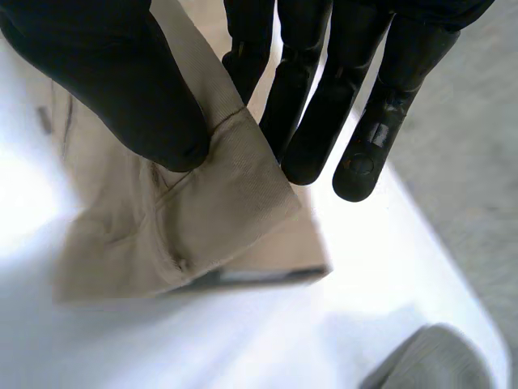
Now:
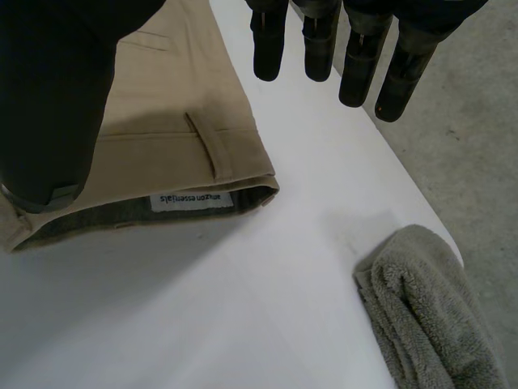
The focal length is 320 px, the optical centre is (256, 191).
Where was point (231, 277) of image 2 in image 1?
out of view
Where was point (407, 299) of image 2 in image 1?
out of view
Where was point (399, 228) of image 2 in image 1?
[426, 322]
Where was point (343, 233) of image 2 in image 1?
[351, 341]
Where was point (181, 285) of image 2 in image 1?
out of view
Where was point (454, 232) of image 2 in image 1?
[499, 320]
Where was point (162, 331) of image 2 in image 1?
out of view
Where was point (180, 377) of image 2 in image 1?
out of view
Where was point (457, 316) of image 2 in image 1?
out of view
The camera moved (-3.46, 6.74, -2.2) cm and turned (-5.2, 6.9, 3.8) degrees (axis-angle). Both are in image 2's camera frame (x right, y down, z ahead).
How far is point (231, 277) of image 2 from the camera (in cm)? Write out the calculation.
Match in image 1: out of view, so can't triangulate
Estimated depth ≈ 22.9 cm
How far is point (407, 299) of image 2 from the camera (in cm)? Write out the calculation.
Match in image 1: out of view, so can't triangulate
Estimated depth ≈ 29.5 cm
